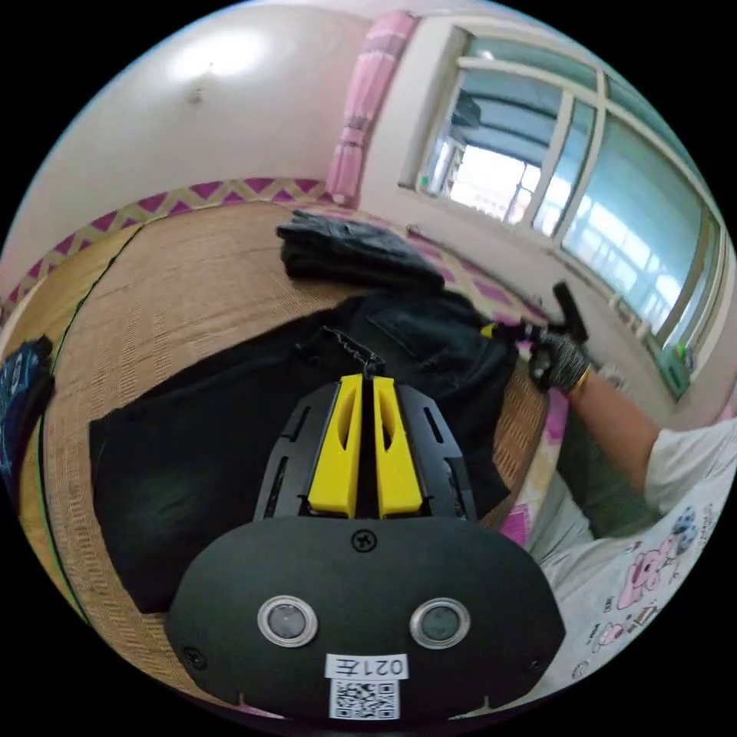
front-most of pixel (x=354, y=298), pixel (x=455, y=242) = Pixel (x=354, y=298)
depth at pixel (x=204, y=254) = 452 mm
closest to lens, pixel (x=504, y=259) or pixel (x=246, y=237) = Pixel (x=246, y=237)
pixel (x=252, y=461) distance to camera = 182 mm
